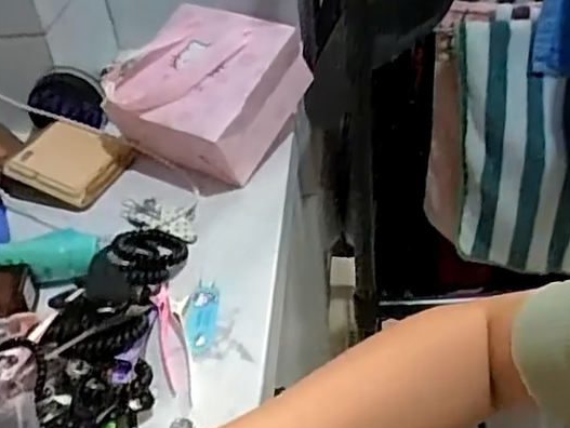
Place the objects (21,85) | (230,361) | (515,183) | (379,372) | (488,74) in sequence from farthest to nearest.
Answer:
(515,183), (488,74), (21,85), (230,361), (379,372)

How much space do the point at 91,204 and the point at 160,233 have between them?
0.078 metres

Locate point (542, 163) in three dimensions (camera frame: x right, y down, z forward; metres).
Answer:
(0.344, -0.067, 0.940)

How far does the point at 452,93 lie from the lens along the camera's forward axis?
91.0 cm

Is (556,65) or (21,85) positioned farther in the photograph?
(556,65)

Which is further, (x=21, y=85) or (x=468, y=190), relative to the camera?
(x=468, y=190)

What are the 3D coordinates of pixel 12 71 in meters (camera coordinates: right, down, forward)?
(-0.240, -0.125, 0.629)

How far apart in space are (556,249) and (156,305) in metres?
0.707

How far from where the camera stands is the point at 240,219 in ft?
1.800

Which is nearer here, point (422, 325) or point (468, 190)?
point (422, 325)

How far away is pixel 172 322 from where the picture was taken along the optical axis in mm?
450

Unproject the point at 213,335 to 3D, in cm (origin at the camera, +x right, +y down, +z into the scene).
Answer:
(-4.5, 7.6, 44.5)

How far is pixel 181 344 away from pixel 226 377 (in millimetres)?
39

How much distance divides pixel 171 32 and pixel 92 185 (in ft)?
0.451

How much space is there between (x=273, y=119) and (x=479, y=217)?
0.492 metres

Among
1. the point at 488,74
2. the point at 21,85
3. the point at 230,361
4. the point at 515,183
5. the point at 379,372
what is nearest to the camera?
the point at 379,372

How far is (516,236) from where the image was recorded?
1.001 metres

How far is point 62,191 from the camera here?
557 mm

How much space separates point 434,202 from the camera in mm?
1065

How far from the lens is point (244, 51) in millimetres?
557

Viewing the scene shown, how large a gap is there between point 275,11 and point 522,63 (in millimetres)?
310

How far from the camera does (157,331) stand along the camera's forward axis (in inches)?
17.49

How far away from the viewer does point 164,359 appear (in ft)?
1.406
